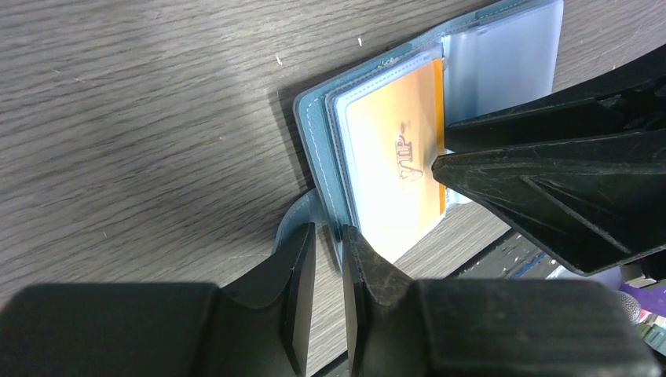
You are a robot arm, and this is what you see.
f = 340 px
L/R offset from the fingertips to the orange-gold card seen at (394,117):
Right by 2.8 cm.
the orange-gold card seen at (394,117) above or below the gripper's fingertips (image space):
Above.
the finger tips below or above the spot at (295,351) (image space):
Above.
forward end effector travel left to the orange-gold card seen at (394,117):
2.9 cm.
